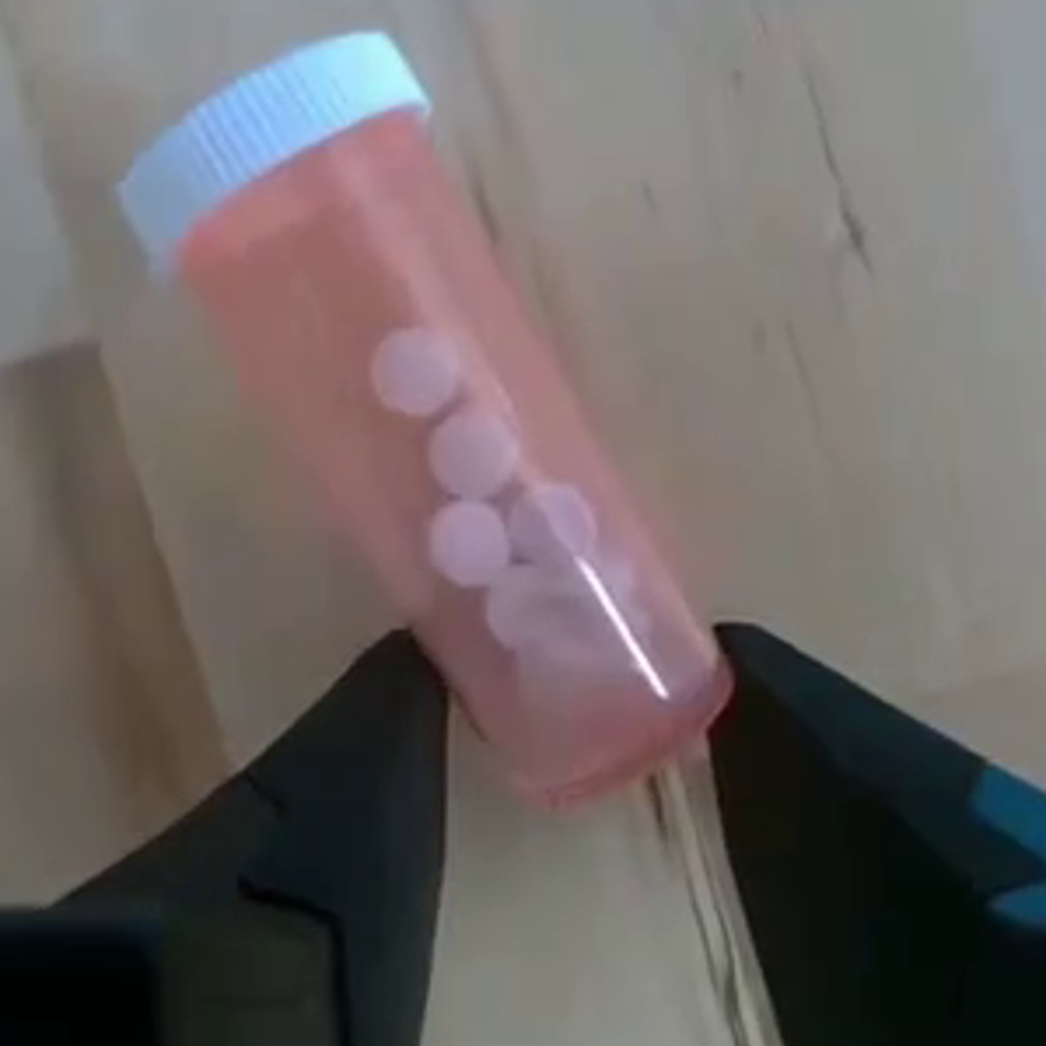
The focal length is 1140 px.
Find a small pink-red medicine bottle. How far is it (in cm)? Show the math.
Position in the image: (295, 201)
Endpoints: (237, 81), (610, 786)
Size in the image = sqrt((610 - 237)^2 + (786 - 81)^2) = 798 px
True size ≈ 6.1 cm
Distance = focal length * true size / size in the image = 1140 * 6.1 / 798 = 8.7 cm
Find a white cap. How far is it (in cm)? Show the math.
Position in the image: (341, 78)
Endpoints: (128, 218), (401, 53)
Size in the image = sqrt((401 - 128)^2 + (218 - 53)^2) = 319 px
True size ≈ 2.5 cm
Distance = focal length * true size / size in the image = 1140 * 2.5 / 319 = 8.9 cm
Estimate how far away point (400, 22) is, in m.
0.10
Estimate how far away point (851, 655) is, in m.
0.11
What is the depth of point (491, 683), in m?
0.09
